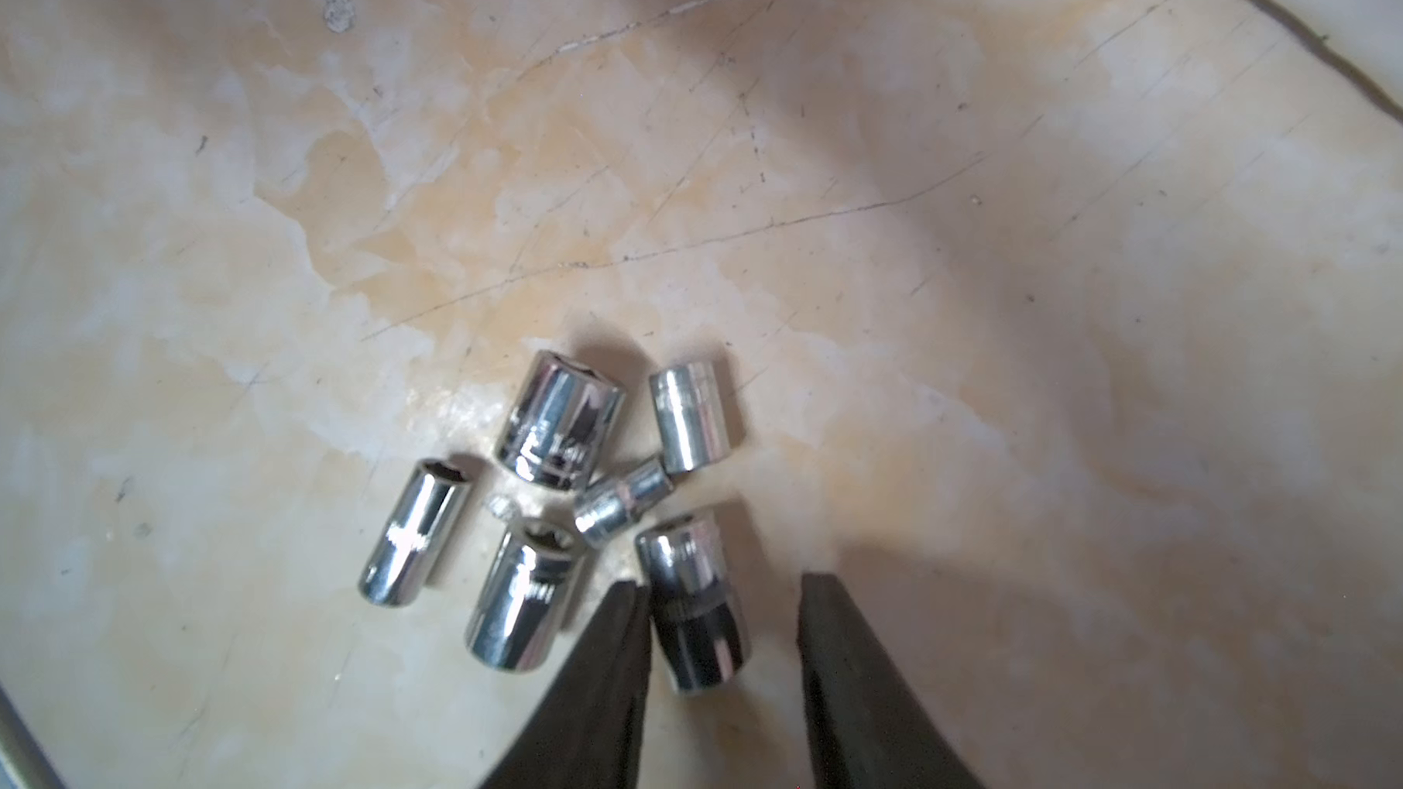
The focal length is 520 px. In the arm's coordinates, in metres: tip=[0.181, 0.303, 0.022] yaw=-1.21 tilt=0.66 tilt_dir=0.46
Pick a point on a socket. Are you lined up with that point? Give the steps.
Socket: at (692, 615)
Going straight down, the gripper lands at: (720, 614)
Error right in the picture ≈ -0.005 m
Error up in the picture ≈ 0.000 m
Picture right, in the arm's axes = (cos(yaw), sin(yaw)) = (cos(-1.21), sin(-1.21)) = (0.353, -0.936)
Picture up, in the arm's axes = (-sin(yaw), cos(yaw)) = (0.936, 0.353)
Move = error right · picture right + error up · picture up = -0.005 · (0.353, -0.936) + 0.000 · (0.936, 0.353) = (-0.002, 0.005) m
Target = tip + move = (0.181, 0.303) + (-0.002, 0.005) = (0.179, 0.308) m
Distance to move = √((-0.002)² + 0.005²) = 0.005 m
Lined up (within 0.02 m)? 0.005 < 0.02, so yes
